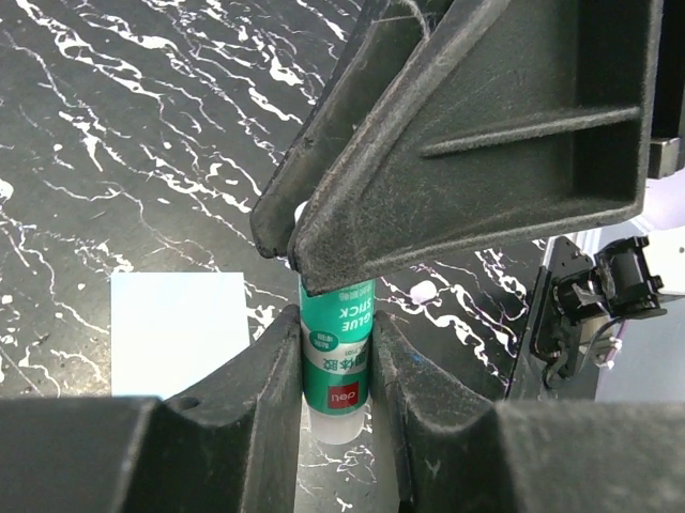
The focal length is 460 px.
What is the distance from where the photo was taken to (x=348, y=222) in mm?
93

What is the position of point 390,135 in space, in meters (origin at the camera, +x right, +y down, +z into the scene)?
(0.009, -0.024, 0.091)

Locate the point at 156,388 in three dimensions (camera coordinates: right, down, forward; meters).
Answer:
(-0.145, 0.103, 0.360)

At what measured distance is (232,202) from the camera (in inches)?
17.72

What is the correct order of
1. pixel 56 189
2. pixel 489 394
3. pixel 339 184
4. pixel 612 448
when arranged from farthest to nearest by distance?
pixel 489 394, pixel 56 189, pixel 339 184, pixel 612 448

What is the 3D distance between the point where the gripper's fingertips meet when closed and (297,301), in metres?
0.298

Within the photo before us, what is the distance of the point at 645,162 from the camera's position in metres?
0.104

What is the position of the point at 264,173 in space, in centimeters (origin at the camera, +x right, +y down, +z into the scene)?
(-8.0, -8.5, 47.8)

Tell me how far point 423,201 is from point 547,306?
0.556 m

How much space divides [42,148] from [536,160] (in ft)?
1.356

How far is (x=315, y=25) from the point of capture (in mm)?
594

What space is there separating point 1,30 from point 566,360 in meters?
0.691

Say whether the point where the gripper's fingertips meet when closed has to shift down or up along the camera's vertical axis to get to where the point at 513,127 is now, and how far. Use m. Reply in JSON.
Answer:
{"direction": "up", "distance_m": 0.047}

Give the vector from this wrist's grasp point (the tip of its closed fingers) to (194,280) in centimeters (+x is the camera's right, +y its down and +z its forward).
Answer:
(-12.7, 0.2, 25.5)

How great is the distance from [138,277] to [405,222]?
1.115ft

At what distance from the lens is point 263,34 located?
0.547m

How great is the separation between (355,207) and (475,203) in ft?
0.100

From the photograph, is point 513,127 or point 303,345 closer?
point 513,127

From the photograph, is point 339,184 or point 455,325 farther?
point 455,325

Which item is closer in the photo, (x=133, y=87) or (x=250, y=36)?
(x=133, y=87)

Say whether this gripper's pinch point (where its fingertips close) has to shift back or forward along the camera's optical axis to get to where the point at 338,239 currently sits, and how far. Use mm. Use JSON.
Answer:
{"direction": "back", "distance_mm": 56}

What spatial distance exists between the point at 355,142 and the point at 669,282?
511 millimetres

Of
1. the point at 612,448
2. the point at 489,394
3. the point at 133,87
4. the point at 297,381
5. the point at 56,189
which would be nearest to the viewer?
the point at 612,448

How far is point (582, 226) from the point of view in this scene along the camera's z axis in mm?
107

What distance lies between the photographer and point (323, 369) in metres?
0.124

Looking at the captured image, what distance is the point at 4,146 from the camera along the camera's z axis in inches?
14.72

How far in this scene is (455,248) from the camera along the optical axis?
0.103 m
